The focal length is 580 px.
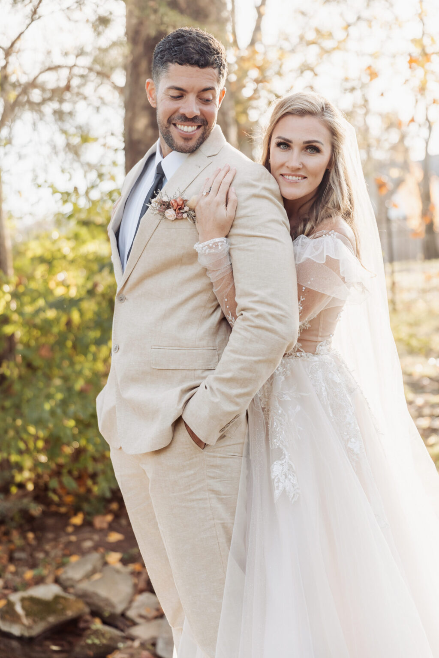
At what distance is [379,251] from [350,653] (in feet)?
4.85

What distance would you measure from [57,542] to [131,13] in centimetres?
342

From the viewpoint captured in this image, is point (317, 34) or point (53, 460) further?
point (317, 34)

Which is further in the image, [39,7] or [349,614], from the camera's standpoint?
[39,7]

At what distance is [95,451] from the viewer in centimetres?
405

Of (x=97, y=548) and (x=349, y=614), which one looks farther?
(x=97, y=548)

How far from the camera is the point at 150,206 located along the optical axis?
6.49 feet

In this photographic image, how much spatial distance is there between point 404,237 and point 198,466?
27126 mm

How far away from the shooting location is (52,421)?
3.75 meters

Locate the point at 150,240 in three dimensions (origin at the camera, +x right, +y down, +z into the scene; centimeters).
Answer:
(-23, -30, 197)

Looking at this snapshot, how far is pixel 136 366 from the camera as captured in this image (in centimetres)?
200

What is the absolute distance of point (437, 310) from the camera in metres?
12.0

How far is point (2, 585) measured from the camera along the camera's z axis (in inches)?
143

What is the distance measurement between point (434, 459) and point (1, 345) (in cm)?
357

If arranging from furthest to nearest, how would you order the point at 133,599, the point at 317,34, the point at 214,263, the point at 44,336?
the point at 317,34
the point at 44,336
the point at 133,599
the point at 214,263

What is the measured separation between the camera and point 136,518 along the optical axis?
7.57 ft

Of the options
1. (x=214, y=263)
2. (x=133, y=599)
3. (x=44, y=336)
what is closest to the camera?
(x=214, y=263)

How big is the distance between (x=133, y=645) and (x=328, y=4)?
634 centimetres

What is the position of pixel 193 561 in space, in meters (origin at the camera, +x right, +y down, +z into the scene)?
(-0.09, 0.80, 1.99)

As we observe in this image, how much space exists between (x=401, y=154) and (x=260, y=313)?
14.1 m

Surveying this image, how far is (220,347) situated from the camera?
6.50ft

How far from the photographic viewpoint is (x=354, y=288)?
2.05 meters

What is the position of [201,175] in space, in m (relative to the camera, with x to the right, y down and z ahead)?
(-0.06, -0.53, 2.03)
